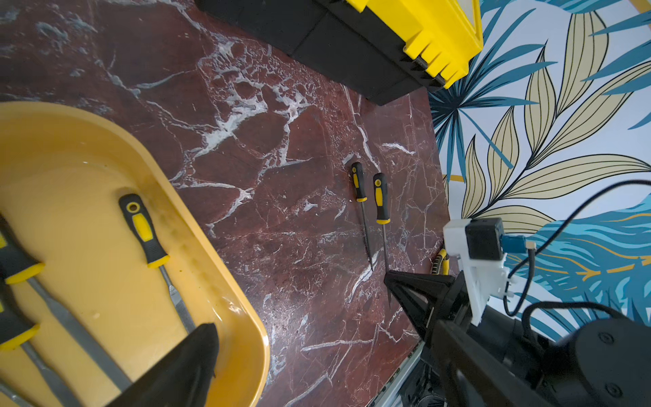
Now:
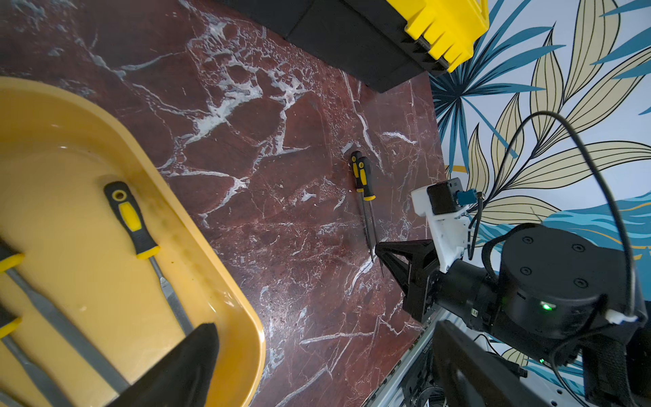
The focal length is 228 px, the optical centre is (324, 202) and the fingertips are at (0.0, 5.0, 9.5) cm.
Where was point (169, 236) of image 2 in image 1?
[178, 245]
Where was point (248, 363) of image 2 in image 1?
[252, 369]
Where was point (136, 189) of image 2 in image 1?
[148, 201]
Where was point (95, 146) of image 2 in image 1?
[111, 160]
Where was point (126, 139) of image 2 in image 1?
[141, 153]
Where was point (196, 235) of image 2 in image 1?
[205, 244]
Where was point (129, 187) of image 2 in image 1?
[142, 199]
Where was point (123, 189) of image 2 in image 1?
[136, 201]
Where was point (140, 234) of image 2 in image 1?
[151, 244]
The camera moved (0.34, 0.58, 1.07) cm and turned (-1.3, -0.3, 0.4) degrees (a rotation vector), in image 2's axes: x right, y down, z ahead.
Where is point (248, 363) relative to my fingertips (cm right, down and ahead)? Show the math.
Match in image 1: (252, 369)
Lens distortion: small
With the camera's turn undone = (252, 369) rotated by (1.3, 0.3, -0.4) degrees = (256, 361)
Shift in x = 256 - 248 = 8 px, too small to triangulate
Estimated depth ≈ 19.3 cm
Right of the camera ≈ -6.5 cm
Down from the camera ≈ 12.7 cm
Offset = (right, down, depth) - fingertips = (-6.5, 12.7, 19.3) - (0.0, 5.0, 9.5) = (-6.5, 7.7, 9.8) cm
Between the fingers? no
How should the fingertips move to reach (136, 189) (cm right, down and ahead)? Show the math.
Match in image 1: (148, 201)
Lens distortion: small
With the camera's turn undone = (148, 201) rotated by (1.3, 0.3, -0.4) degrees = (150, 197)
Shift in x = 150 - 136 = 14 px
Pixels from centre = 150 - 324 = -174 px
Depth = (focal length × move right - pixels from centre × move ahead) / shift = (228 × 0.34 - (-174) × 1.07) / 14 = (77.52 - (-186.18)) / 14 = 263.7 / 14 = 18.8 cm
Right of the camera = (x - centre x) × depth / focal length = (136 - 324) × 18.8 / 228 = -15.5 cm
Down from the camera = (y - centre y) × depth / focal length = (189 - 202) × 18.8 / 228 = -1.1 cm
Offset = (right, down, depth) - fingertips = (-15.5, -1.1, 18.8) - (0.0, 5.0, 9.5) = (-15.5, -6.1, 9.3) cm
Between the fingers? no
